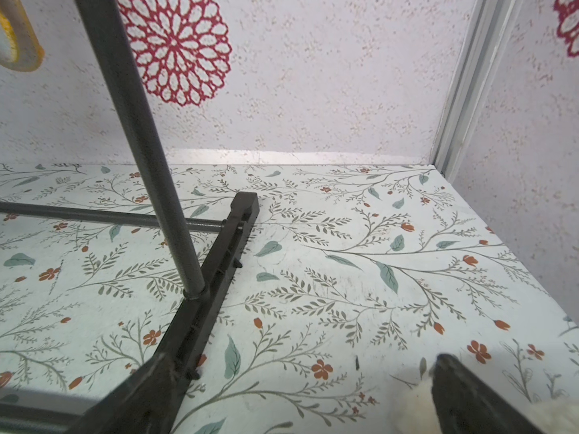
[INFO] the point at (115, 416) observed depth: 3 inches
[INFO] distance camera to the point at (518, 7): 13 inches
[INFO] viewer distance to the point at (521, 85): 13 inches
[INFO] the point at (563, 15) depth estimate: 11 inches
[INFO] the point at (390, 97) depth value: 18 inches
